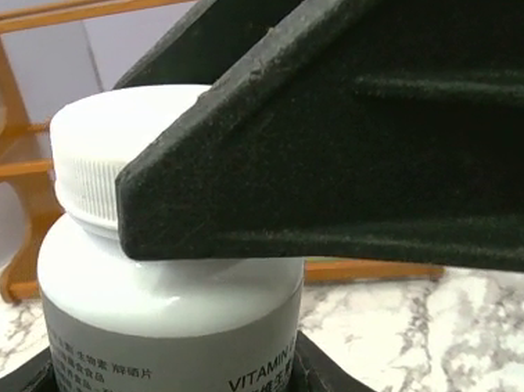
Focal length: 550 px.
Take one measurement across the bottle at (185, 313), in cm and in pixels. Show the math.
Real size ≈ 4.5 cm
Edge pixels: (48, 337), (300, 294)
Apparent size = sqrt((300 - 48)^2 + (337 - 294)^2) = 256 px
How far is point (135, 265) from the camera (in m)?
0.09
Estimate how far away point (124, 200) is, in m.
0.07
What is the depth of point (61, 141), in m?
0.08
